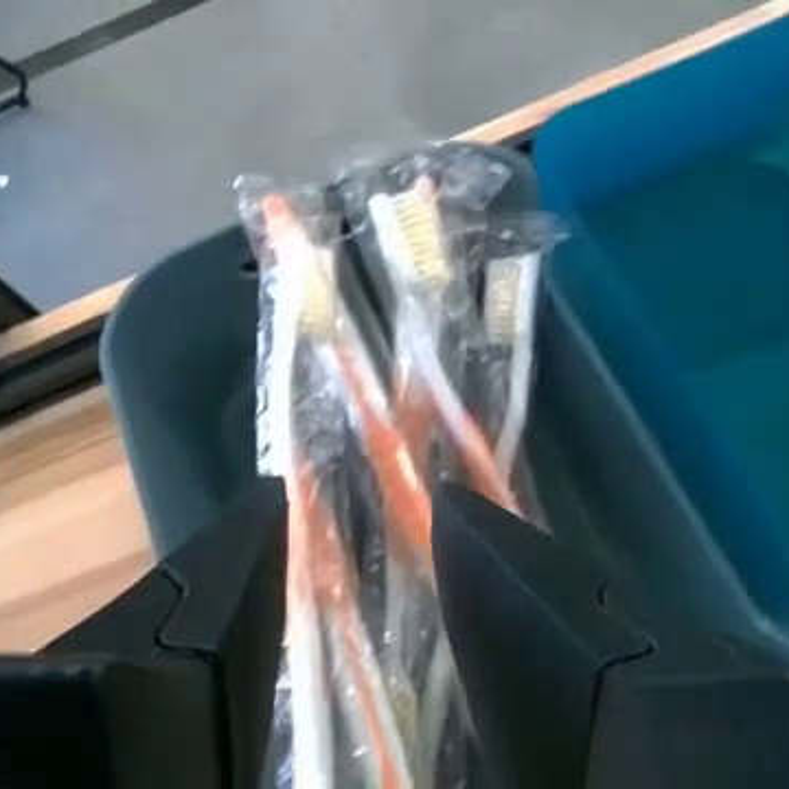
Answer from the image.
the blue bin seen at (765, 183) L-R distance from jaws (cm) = 17.7 to the right
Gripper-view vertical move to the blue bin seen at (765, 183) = up
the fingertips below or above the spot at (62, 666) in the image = above
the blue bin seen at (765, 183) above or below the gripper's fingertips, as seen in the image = above
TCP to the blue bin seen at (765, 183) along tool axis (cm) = 19.7
